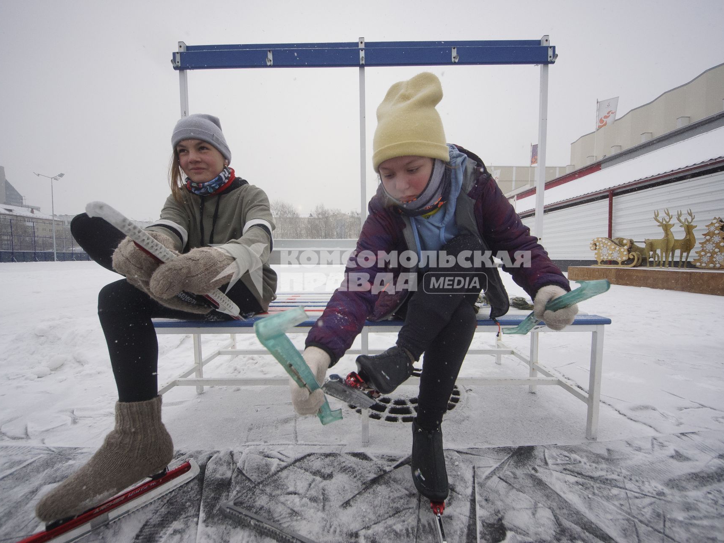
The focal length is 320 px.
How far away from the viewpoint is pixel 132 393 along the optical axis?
111 cm

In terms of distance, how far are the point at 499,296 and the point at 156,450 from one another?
4.63 feet

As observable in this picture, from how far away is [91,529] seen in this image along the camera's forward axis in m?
1.01

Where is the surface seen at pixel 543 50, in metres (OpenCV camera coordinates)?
(1.36, -1.66, 2.38)

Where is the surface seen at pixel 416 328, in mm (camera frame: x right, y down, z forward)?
(178, 184, 1040)

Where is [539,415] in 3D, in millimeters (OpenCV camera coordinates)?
(974, 787, 1735)

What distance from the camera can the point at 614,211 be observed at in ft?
29.0

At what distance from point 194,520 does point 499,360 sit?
221cm

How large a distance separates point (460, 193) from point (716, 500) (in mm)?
1413

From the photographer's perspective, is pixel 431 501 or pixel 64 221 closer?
pixel 431 501

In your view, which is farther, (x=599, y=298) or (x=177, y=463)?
(x=599, y=298)

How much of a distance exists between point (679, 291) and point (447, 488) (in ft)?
22.8

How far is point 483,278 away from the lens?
1240 mm

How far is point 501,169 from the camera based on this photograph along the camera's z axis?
29819mm

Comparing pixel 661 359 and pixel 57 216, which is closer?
pixel 661 359

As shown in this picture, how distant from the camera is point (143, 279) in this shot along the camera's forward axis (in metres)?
1.07

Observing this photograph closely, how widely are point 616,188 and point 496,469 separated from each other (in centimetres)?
1018

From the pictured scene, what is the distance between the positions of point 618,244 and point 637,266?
591mm

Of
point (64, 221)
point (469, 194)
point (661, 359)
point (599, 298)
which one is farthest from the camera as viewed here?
point (64, 221)

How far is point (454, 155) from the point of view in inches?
53.6

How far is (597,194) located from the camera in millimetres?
9215

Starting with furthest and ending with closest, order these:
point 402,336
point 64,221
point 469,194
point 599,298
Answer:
point 64,221
point 599,298
point 469,194
point 402,336

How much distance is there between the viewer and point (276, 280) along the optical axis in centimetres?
164
